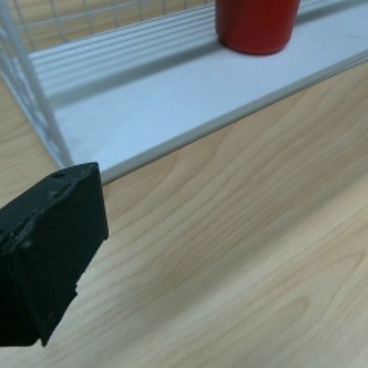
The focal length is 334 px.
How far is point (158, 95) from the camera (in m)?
0.257
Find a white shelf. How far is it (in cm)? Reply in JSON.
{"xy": [163, 100], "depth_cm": 25.4}
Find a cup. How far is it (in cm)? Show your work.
Position in the image: (258, 25)
Edges: (216, 28), (292, 28)
Size in the image = 292 − 216 = 76 px
Real size ≈ 6.6 cm
Depth = focal length × real size / size in the image = 334 × 6.6 / 76 = 29.0 cm
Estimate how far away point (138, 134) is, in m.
0.232
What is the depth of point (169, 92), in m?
0.261
